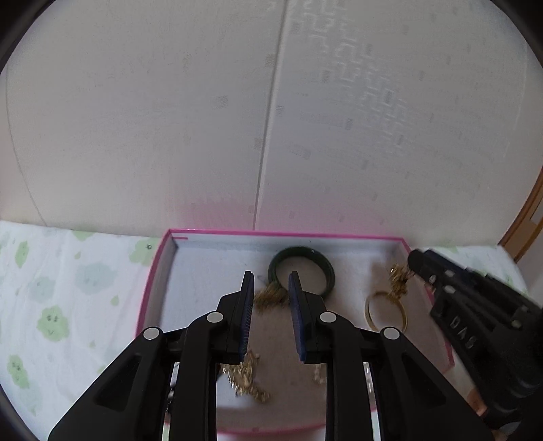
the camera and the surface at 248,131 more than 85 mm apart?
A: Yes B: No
A: Yes
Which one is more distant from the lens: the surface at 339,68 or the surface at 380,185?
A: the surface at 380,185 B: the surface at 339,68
A: the surface at 380,185
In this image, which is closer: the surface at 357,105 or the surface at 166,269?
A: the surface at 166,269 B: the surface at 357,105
B: the surface at 357,105
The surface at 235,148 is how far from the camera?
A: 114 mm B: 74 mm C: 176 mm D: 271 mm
C: 176 mm
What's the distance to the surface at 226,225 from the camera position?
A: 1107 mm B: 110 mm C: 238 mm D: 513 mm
C: 238 mm
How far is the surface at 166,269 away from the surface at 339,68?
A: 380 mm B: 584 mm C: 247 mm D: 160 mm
C: 247 mm
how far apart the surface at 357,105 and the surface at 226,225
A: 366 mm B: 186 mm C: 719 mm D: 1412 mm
B: 186 mm
